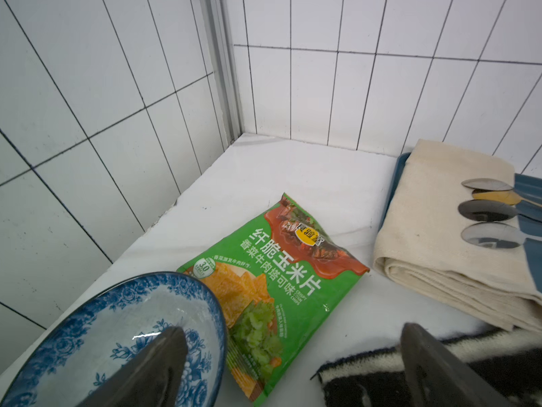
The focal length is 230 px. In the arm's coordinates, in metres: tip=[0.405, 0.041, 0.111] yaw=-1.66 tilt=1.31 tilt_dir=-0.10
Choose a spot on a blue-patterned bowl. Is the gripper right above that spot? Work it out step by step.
Blue-patterned bowl: pixel (108, 327)
Spot straight below the gripper: (277, 394)
Error right in the picture ~ -0.133 m
Error up in the picture ~ 0.035 m
Picture right, in the arm's axes = (cos(yaw), sin(yaw)) = (cos(-1.66), sin(-1.66)) = (-0.089, -0.996)
Picture up, in the arm's axes = (-sin(yaw), cos(yaw)) = (0.996, -0.089)
Move = error right * picture right + error up * picture up = -0.133 * (-0.089, -0.996) + 0.035 * (0.996, -0.089) = (0.047, 0.129) m
Target = tip + move = (0.405, 0.041) + (0.047, 0.129) = (0.452, 0.170) m
Length of the move = sqrt(0.047**2 + 0.129**2) = 0.137 m
Lined up (within 0.02 m)? 0.137 >= 0.02, so no
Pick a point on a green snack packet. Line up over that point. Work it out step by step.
Green snack packet: pixel (277, 268)
Spot straight below the gripper: (277, 394)
Error right in the picture ~ 0.000 m
Error up in the picture ~ 0.091 m
Picture right, in the arm's axes = (cos(yaw), sin(yaw)) = (cos(-1.66), sin(-1.66)) = (-0.089, -0.996)
Picture up, in the arm's axes = (-sin(yaw), cos(yaw)) = (0.996, -0.089)
Move = error right * picture right + error up * picture up = 0.000 * (-0.089, -0.996) + 0.091 * (0.996, -0.089) = (0.091, -0.008) m
Target = tip + move = (0.405, 0.041) + (0.091, -0.008) = (0.496, 0.033) m
Length of the move = sqrt(0.091**2 + (-0.008)**2) = 0.091 m
Lined up already (within 0.02 m)? 0.091 >= 0.02, so no
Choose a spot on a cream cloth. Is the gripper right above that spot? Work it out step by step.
Cream cloth: pixel (443, 229)
Spot straight below the gripper: (277, 394)
Error right in the picture ~ 0.178 m
Error up in the picture ~ 0.127 m
Picture right, in the arm's axes = (cos(yaw), sin(yaw)) = (cos(-1.66), sin(-1.66)) = (-0.089, -0.996)
Picture up, in the arm's axes = (-sin(yaw), cos(yaw)) = (0.996, -0.089)
Move = error right * picture right + error up * picture up = 0.178 * (-0.089, -0.996) + 0.127 * (0.996, -0.089) = (0.111, -0.189) m
Target = tip + move = (0.405, 0.041) + (0.111, -0.189) = (0.516, -0.148) m
Length of the move = sqrt(0.111**2 + (-0.189)**2) = 0.219 m
Lined up (within 0.02 m)? 0.219 >= 0.02, so no
